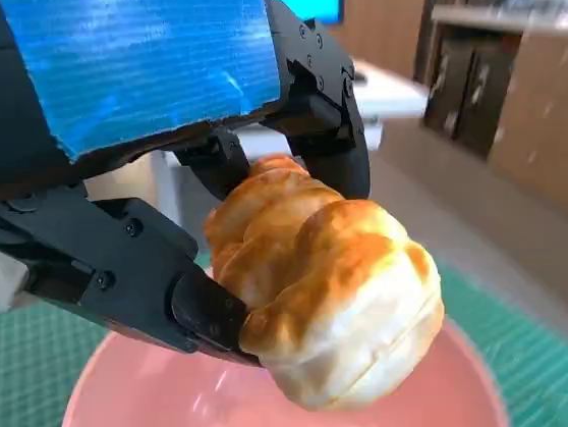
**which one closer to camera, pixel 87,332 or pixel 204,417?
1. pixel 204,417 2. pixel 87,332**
1. pixel 204,417

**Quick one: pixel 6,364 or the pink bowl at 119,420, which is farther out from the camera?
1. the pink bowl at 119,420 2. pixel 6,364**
2. pixel 6,364

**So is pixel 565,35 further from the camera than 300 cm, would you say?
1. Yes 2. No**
2. No

